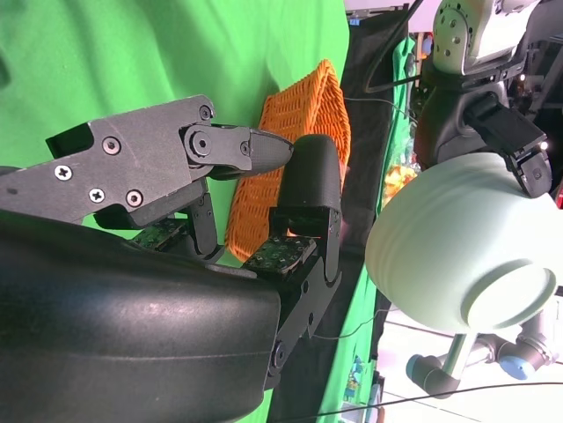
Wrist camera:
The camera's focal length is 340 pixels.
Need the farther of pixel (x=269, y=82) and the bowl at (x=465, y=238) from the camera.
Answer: pixel (x=269, y=82)
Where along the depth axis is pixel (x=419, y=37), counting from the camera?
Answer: about 113.4 inches
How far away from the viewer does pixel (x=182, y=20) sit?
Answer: about 11.3 inches
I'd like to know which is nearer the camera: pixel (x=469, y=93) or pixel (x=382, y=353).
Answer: pixel (x=469, y=93)
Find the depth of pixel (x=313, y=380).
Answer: about 31.6 inches
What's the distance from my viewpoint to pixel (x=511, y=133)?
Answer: about 10.9 inches
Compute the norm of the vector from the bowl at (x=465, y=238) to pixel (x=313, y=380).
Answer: about 25.5 inches
